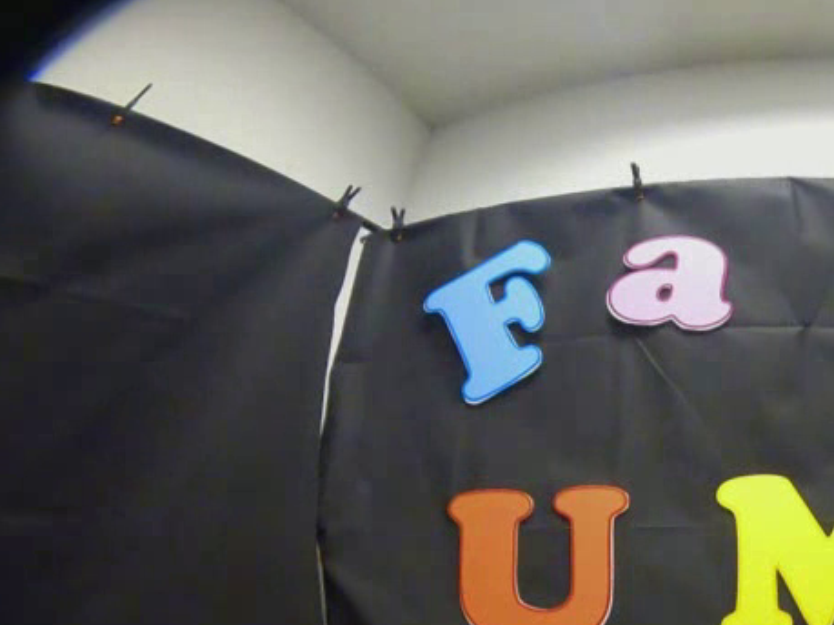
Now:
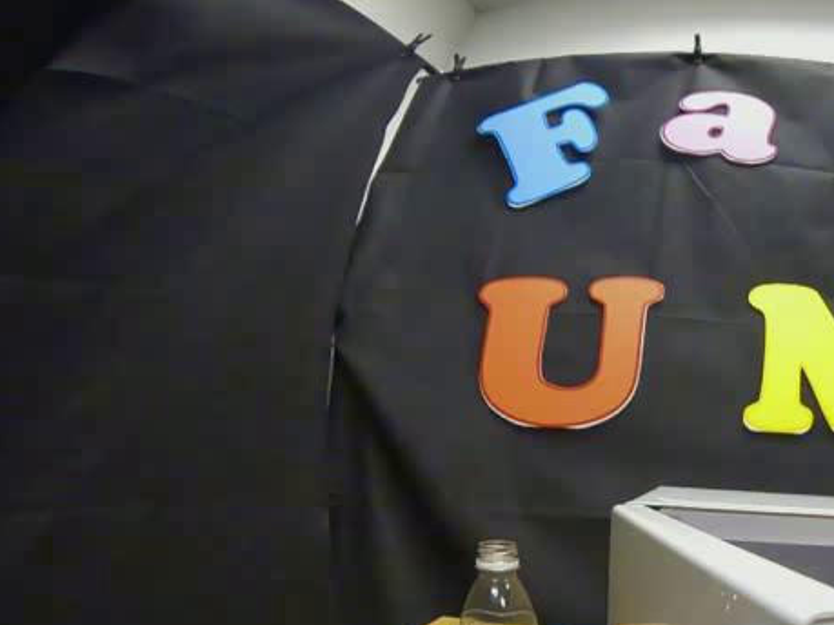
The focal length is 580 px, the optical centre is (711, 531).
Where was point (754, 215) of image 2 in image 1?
[714, 393]
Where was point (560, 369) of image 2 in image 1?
[536, 589]
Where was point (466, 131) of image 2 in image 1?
[413, 309]
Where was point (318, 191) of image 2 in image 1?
[272, 406]
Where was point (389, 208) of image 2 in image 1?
[351, 405]
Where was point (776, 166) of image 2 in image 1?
[732, 328]
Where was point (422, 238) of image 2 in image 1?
[385, 447]
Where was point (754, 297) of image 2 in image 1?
[722, 494]
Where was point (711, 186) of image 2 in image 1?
[665, 362]
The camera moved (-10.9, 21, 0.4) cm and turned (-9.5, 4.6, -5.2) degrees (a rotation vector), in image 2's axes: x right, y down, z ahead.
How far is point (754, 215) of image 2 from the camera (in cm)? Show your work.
Same point in image 1: (714, 393)
Lens distortion: too large to triangulate
Depth ~ 85.4 cm
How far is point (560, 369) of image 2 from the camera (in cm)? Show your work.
Same point in image 1: (536, 589)
Lens distortion: too large to triangulate
Depth ~ 84.1 cm
